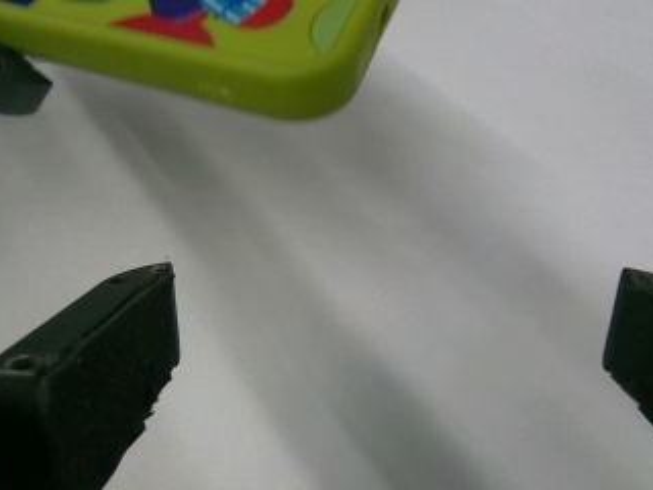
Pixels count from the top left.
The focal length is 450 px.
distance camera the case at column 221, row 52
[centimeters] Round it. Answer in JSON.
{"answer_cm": 11}
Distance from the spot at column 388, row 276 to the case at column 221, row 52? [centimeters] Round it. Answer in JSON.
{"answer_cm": 10}
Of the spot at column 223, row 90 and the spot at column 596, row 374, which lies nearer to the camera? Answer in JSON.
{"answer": "spot at column 223, row 90"}
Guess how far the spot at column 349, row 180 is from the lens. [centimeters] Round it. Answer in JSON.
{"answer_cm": 20}
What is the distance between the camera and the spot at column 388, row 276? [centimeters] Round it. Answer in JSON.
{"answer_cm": 18}
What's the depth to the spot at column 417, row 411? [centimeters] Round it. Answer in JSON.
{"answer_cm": 15}
